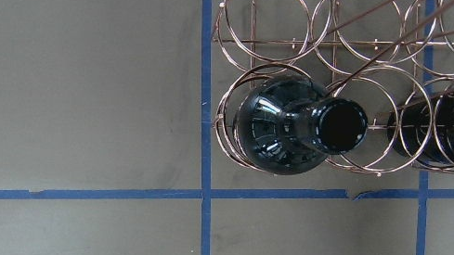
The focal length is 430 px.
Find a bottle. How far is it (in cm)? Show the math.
Pixel: (288, 125)
Edge pixels: (276, 172), (320, 85)
Apparent size = √((320 − 276)² + (172 − 85)²) = 97 px
True size ≈ 6.6 cm
Depth = focal length × true size ÷ apparent size = 430 × 6.6 ÷ 97 = 29.3 cm
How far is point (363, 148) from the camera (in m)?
0.462
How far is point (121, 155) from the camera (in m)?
0.459
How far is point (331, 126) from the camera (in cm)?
20.8
